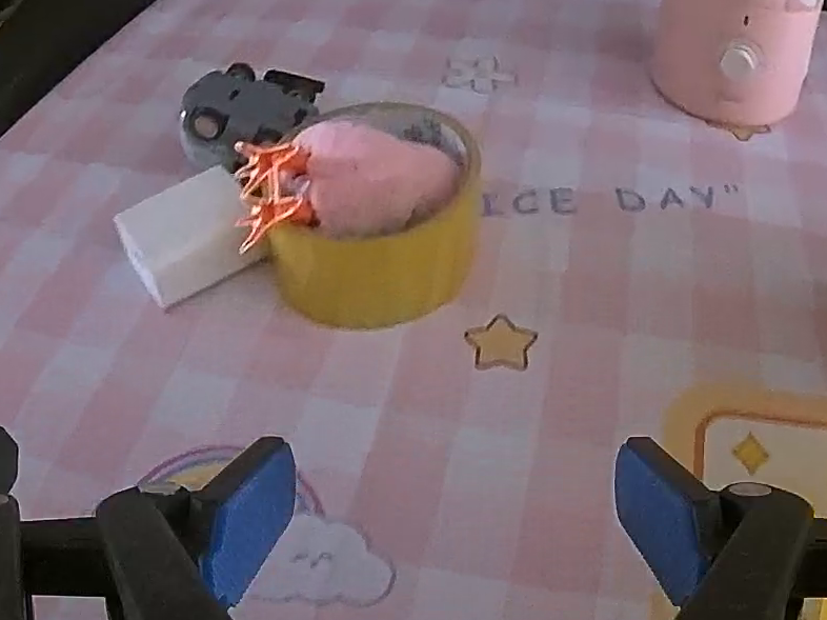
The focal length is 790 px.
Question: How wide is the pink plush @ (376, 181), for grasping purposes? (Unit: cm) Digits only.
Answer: 5.2

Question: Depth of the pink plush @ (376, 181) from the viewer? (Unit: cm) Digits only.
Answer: 26.1

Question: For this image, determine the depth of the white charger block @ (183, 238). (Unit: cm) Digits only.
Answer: 28.7

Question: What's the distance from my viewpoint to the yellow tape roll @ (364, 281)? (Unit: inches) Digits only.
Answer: 10.7

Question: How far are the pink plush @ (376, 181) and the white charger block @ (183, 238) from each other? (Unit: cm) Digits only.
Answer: 8.2

